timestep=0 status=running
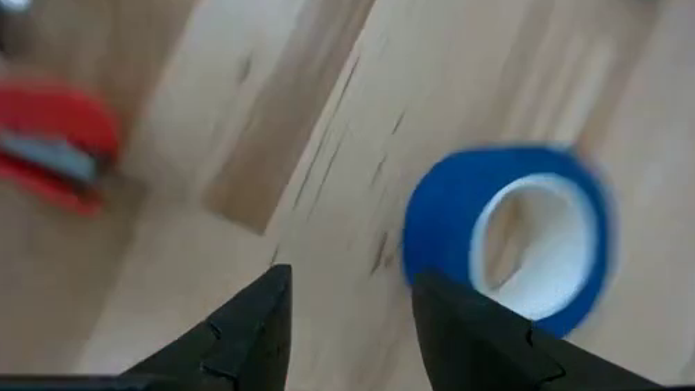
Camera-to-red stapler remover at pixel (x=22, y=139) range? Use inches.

approx. 4 inches

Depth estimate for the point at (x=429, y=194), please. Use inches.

approx. 6 inches

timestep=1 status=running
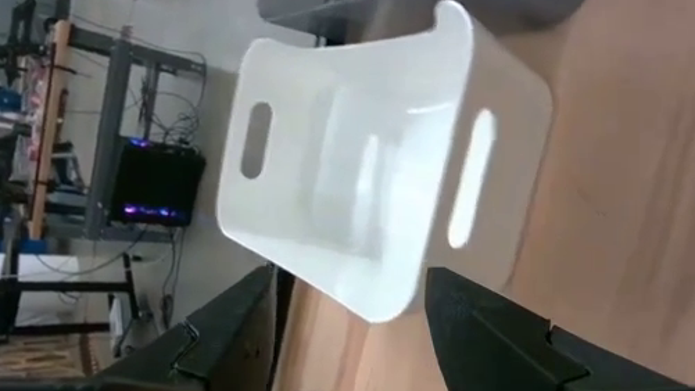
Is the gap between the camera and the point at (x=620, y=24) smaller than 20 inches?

yes

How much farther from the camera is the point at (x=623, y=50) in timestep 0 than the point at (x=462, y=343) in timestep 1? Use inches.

4 inches

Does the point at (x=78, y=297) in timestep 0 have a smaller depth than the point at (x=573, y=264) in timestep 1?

yes

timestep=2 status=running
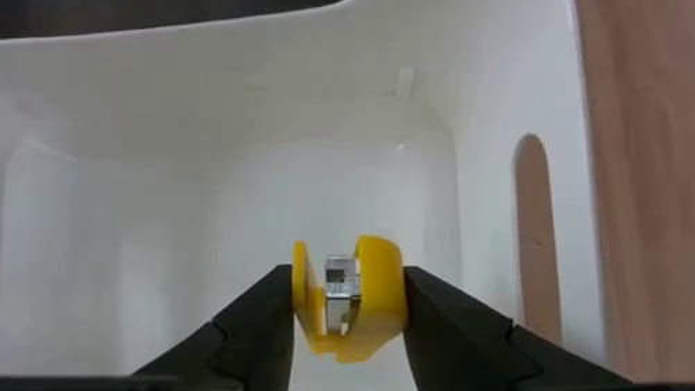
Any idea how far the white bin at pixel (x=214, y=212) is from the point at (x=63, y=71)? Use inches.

approx. 3 inches

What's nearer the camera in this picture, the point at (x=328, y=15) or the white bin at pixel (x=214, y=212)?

the point at (x=328, y=15)

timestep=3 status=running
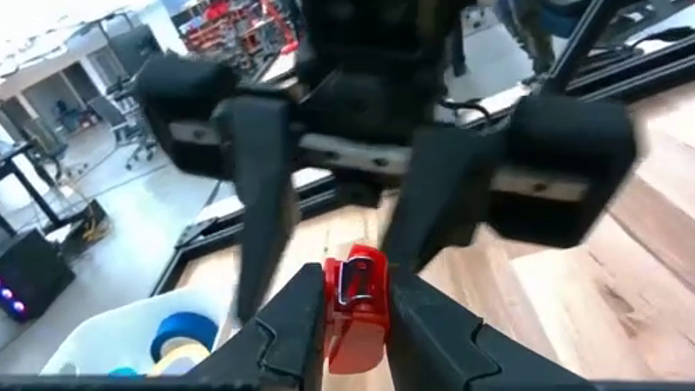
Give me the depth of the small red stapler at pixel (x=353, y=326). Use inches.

approx. 4 inches

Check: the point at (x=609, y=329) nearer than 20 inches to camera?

yes

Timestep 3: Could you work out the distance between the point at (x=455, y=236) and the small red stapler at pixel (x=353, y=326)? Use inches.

approx. 4 inches

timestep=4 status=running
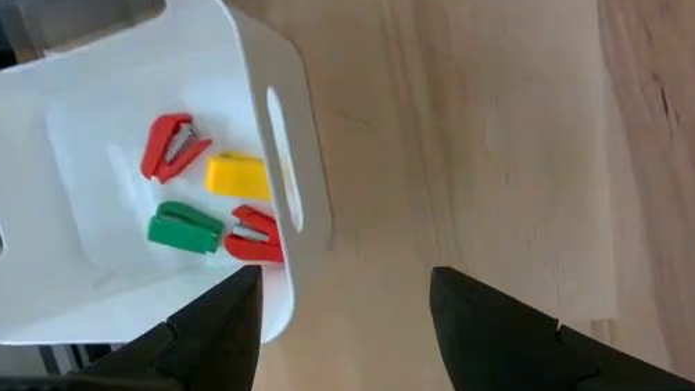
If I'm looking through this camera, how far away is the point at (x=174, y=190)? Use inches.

approx. 10 inches

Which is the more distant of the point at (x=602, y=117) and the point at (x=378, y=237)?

the point at (x=378, y=237)

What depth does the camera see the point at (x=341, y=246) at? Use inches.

approx. 10 inches

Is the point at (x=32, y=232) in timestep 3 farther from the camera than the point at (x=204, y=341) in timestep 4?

yes

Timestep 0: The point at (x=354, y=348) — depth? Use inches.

approx. 6 inches

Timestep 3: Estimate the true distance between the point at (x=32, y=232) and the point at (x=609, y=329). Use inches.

approx. 150 inches

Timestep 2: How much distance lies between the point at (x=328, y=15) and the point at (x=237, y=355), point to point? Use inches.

approx. 4 inches

